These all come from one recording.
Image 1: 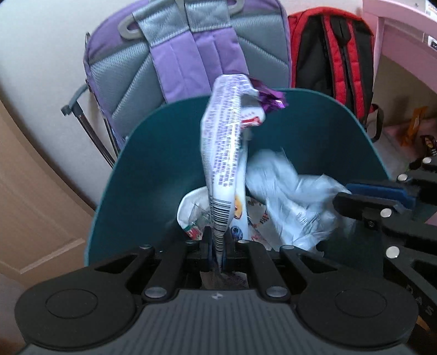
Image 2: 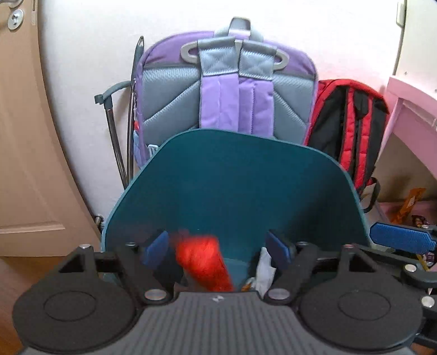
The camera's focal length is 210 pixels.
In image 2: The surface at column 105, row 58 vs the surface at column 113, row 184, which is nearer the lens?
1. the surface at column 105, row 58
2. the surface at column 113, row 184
1
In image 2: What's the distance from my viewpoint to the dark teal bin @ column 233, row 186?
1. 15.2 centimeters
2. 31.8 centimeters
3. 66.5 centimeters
2
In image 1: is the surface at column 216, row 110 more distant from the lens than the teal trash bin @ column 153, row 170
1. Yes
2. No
2
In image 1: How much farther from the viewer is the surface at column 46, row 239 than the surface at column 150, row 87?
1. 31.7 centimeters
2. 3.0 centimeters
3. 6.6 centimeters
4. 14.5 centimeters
1
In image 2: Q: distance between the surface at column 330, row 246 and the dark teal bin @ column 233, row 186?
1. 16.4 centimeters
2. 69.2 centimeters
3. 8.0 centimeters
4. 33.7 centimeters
1
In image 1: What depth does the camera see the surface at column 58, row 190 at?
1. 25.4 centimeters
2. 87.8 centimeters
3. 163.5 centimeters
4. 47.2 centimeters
4
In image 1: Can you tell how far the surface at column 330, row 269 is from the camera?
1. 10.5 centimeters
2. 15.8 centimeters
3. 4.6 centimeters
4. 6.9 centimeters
4
